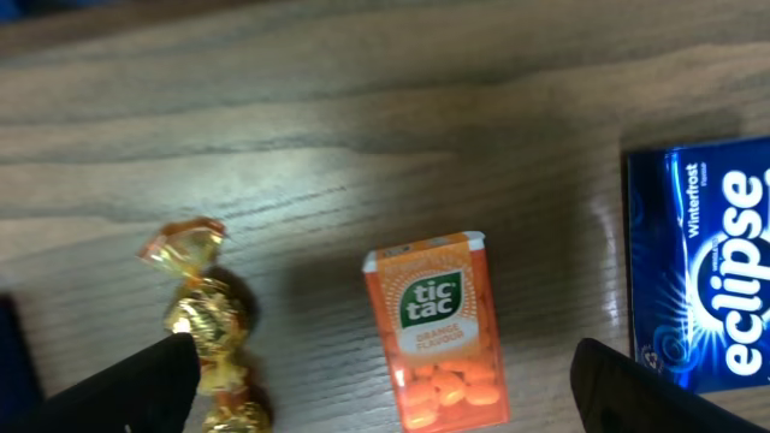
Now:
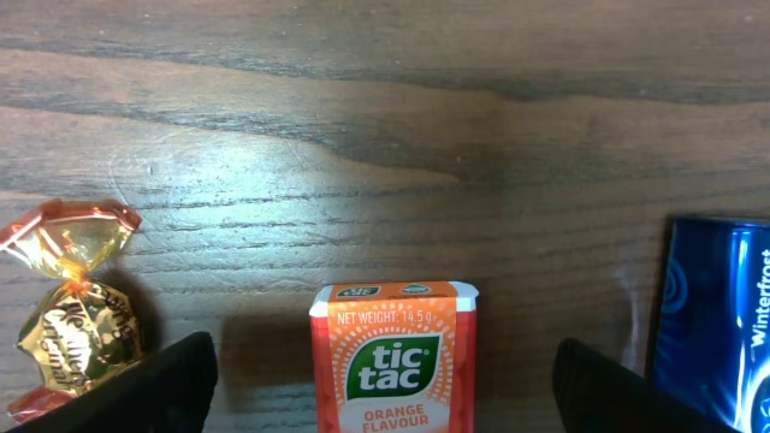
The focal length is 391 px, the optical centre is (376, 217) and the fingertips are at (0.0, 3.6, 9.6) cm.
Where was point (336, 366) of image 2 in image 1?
[389, 305]
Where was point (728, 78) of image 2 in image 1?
[653, 35]
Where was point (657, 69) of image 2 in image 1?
[594, 40]
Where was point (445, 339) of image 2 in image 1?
[465, 273]
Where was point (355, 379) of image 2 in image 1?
[405, 313]
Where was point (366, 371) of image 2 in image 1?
[411, 305]
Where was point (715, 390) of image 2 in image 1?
[670, 274]
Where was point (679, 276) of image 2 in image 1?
[636, 197]
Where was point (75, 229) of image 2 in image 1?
[185, 241]
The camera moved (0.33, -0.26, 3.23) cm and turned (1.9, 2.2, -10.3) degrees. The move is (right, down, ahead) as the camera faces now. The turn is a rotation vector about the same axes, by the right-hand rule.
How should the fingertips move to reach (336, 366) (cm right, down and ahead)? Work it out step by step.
Same point in image 1: (389, 305)
Lens distortion: small
With the camera's turn undone = (389, 305) rotated by (-1.9, -2.2, 10.3) degrees = (357, 318)
Shift in y = 318 - 366 = -48 px
Pixels from centre = 318 - 217 = 101 px
Depth = (focal length * move down - pixels from centre * move ahead) / shift = (391 * (-0.26) - 101 * 3.23) / (-48) = (-101.66 - 326.23) / (-48) = -427.89 / (-48) = 8.9 cm
Right of the camera = (x - centre x) * depth / focal length = (336 - 376) * 8.9 / 391 = -0.9 cm
Down from the camera = (y - centre y) * depth / focal length = (366 - 217) * 8.9 / 391 = 3.4 cm
Offset = (right, down, depth) - fingertips = (-0.9, 3.4, 8.9) - (0.0, 3.6, 9.6) = (-0.9, -0.2, -0.7) cm
If I closed now, would that point be between the fingertips? yes
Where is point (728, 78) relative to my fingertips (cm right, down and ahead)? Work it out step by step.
Same point in image 1: (653, 35)
Lens distortion: small
With the camera's turn undone = (653, 35) rotated by (-1.9, -2.2, 10.3) degrees = (653, 104)
Shift in x = 653 - 728 = -75 px
Pixels from centre = 653 - 376 = 277 px
Depth = (focal length * move right - pixels from centre * move ahead) / shift = (391 * 0.33 - 277 * 3.23) / (-75) = (129.03 - 894.71) / (-75) = -765.68 / (-75) = 10.2 cm
Right of the camera = (x - centre x) * depth / focal length = (728 - 376) * 10.2 / 391 = 9.2 cm
Down from the camera = (y - centre y) * depth / focal length = (78 - 217) * 10.2 / 391 = -3.6 cm
Offset = (right, down, depth) - fingertips = (9.2, -3.6, 10.2) - (0.0, 3.6, 9.6) = (9.2, -7.2, 0.6) cm
If I closed now, would that point be between the fingertips? no
